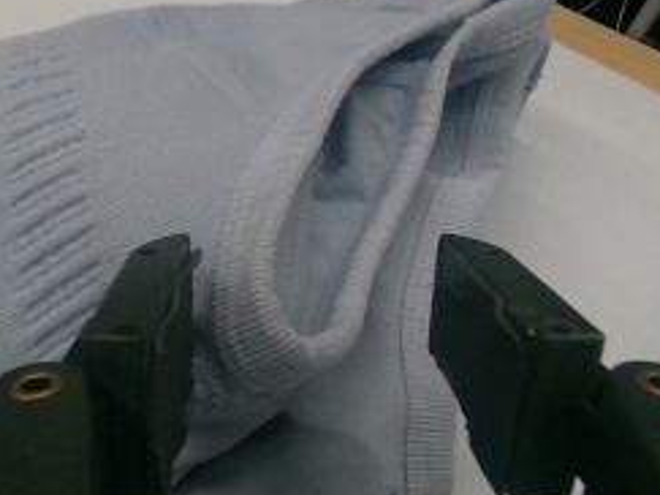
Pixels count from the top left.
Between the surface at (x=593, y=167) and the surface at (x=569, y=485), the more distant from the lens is the surface at (x=593, y=167).
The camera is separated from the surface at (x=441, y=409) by 141 millimetres.
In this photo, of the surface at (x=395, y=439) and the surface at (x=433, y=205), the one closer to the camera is the surface at (x=395, y=439).
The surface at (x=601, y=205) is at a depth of 250 millimetres.
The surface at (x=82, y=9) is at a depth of 270 millimetres.
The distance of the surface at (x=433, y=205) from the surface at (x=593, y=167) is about 116 millimetres.
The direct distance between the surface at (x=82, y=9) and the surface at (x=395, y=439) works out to 246 millimetres.
